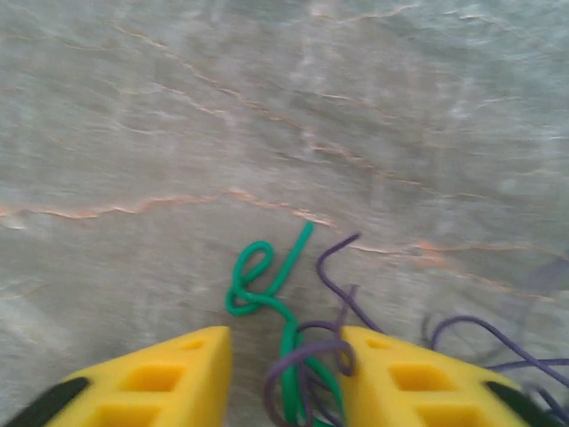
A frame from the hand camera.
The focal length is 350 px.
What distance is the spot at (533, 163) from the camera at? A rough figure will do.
The spot at (533, 163) sits about 13 cm away.

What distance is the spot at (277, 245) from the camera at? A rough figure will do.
The spot at (277, 245) sits about 13 cm away.

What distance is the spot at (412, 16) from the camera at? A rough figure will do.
The spot at (412, 16) sits about 14 cm away.

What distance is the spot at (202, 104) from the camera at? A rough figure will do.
The spot at (202, 104) sits about 14 cm away.

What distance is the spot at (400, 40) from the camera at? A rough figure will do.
The spot at (400, 40) sits about 14 cm away.

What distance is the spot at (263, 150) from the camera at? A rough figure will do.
The spot at (263, 150) sits about 13 cm away.

